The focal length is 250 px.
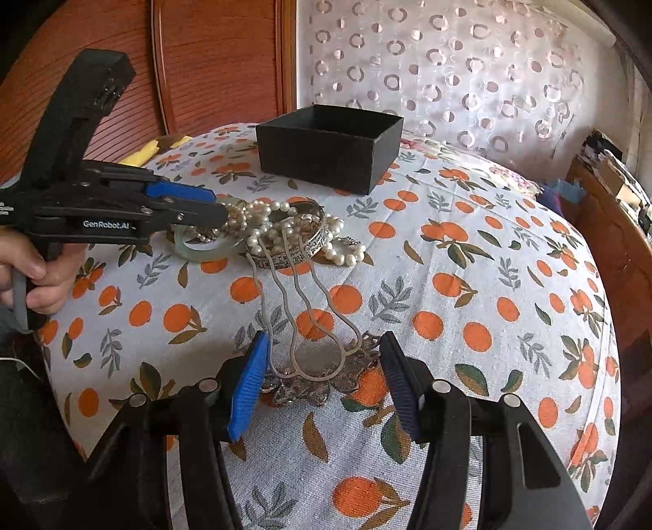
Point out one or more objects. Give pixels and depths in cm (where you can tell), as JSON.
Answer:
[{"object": "gold bangle", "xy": [297, 254]}, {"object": "metal hair comb", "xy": [313, 392], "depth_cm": 11.3}]

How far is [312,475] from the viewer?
0.280 feet

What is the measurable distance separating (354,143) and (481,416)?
206 mm

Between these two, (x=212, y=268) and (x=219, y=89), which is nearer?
(x=212, y=268)

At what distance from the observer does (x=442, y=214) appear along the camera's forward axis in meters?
0.213

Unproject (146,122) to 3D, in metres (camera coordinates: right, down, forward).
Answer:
(-0.651, -0.554, 0.611)

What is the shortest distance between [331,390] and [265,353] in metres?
0.037

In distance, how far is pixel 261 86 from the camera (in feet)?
3.238

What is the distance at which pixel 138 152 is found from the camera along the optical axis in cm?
44.4

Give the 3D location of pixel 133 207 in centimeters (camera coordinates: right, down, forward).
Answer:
(-10.1, -3.6, 10.1)

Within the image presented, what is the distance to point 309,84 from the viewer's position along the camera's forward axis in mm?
1815

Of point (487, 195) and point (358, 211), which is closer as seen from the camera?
point (358, 211)

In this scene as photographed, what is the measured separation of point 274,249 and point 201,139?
14.65 inches

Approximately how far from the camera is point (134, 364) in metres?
0.114

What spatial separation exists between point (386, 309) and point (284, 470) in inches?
4.13

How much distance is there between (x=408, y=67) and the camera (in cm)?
136.4

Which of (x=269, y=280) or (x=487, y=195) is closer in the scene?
(x=269, y=280)

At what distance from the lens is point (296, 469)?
87 millimetres
